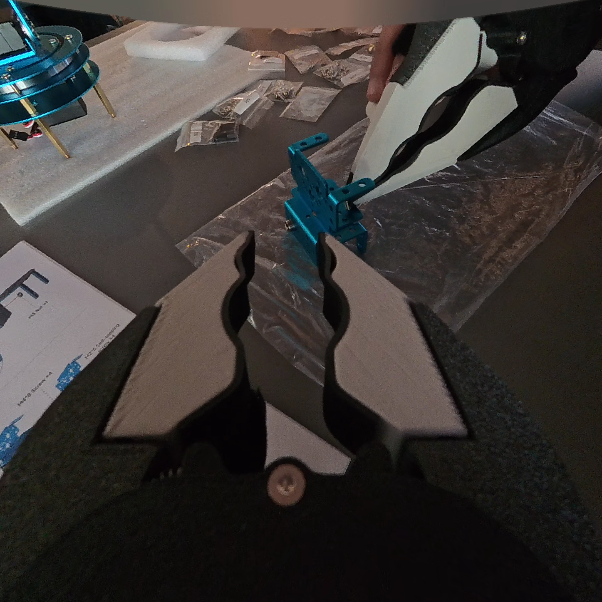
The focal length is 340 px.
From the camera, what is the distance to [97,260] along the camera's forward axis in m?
0.24

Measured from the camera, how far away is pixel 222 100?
13.08 inches

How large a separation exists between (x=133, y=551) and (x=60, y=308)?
0.22 m

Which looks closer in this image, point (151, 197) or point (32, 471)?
point (32, 471)

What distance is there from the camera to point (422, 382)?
0.07 m

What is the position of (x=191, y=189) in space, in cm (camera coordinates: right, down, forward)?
(-9.2, -9.4, 26.9)

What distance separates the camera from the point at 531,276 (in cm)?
20.3

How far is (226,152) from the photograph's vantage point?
290 millimetres

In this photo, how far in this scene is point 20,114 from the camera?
0.26m

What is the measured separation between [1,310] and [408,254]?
276mm

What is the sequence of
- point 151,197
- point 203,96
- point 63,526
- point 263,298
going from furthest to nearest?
point 203,96 → point 151,197 → point 263,298 → point 63,526

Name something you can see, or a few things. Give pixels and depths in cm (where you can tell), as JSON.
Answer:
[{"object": "clear plastic bag", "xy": [454, 223]}, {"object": "blue metal bracket assembly", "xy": [318, 210], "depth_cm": 19.8}, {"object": "dark tabletop", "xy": [583, 344], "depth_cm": 18.1}, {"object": "bracket small parts bags", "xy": [260, 101], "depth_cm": 31.4}]

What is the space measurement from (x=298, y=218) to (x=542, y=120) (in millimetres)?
232

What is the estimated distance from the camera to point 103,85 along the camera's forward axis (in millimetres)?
367

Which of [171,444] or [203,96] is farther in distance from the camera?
[203,96]

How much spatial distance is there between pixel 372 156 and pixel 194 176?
16.6 cm

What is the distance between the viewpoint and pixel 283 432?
0.17 meters

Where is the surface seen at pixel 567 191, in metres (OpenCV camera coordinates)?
(0.184, -0.077, 0.232)
